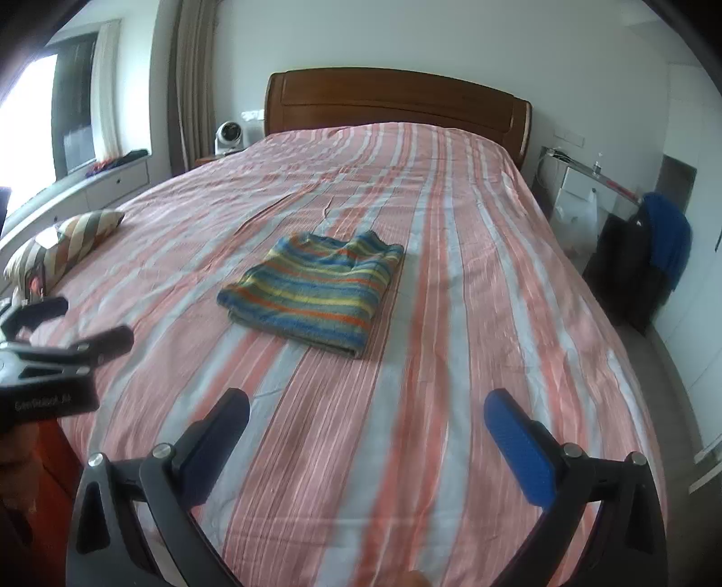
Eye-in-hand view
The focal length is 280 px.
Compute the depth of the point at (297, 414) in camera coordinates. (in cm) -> roughly 24.4 centimetres
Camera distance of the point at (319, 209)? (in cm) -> roughly 64.3 centimetres
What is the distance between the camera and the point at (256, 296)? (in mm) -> roughly 346 millimetres
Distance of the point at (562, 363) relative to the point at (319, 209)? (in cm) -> roughly 60.2 centimetres
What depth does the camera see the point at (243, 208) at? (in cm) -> roughly 62.1 centimetres
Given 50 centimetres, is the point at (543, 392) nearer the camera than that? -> yes
